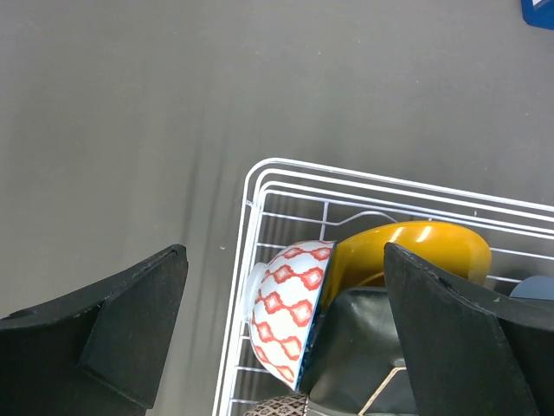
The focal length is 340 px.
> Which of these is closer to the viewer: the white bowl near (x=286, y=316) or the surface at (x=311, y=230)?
the white bowl near (x=286, y=316)
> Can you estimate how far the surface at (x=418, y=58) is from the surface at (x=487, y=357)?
36.6 cm
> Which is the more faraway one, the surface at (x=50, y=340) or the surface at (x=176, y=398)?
the surface at (x=176, y=398)
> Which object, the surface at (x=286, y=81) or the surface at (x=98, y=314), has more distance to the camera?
the surface at (x=286, y=81)
